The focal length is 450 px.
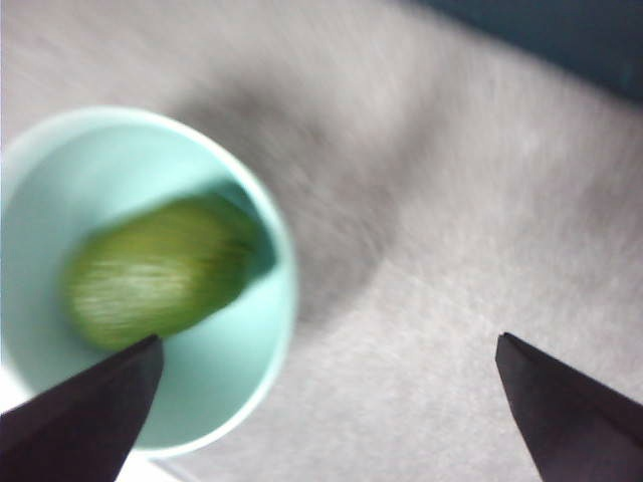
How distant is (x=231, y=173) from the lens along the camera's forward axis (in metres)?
0.185

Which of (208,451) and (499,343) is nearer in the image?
(499,343)

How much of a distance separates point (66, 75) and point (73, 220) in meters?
0.075

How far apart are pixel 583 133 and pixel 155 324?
177 mm

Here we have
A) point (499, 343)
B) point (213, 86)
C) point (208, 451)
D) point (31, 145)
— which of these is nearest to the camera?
point (499, 343)

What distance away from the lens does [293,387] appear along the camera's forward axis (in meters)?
0.209

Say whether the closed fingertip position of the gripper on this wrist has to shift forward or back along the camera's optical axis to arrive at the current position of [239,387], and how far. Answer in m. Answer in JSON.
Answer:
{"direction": "forward", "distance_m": 0.047}

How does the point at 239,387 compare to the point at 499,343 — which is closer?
the point at 499,343

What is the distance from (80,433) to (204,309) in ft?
0.267

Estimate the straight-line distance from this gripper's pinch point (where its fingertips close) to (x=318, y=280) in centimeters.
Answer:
7.9

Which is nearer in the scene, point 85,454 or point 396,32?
point 85,454

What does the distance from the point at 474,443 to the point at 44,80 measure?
257 millimetres

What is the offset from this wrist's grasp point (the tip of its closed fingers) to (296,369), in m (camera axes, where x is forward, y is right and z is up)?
(0.085, -0.016, -0.030)

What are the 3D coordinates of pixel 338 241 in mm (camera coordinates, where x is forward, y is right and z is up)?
(197, 4, -1)

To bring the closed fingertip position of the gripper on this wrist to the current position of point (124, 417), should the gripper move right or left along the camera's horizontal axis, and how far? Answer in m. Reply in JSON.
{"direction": "left", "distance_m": 0.048}

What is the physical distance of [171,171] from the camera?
19.3 centimetres

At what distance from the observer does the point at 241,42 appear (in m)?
0.196

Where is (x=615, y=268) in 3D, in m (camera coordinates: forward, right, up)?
(0.177, 0.111, -0.011)

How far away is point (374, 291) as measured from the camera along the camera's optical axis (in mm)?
197

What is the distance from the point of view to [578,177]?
0.176 metres

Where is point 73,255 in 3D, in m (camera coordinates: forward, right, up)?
(0.182, -0.102, -0.006)

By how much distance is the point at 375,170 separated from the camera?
0.626 ft

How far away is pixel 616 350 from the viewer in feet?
0.592

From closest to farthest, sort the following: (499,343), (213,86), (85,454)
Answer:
(85,454) < (499,343) < (213,86)

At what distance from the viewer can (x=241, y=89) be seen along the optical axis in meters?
0.198

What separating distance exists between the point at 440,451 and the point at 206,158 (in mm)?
160

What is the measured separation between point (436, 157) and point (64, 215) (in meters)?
0.153
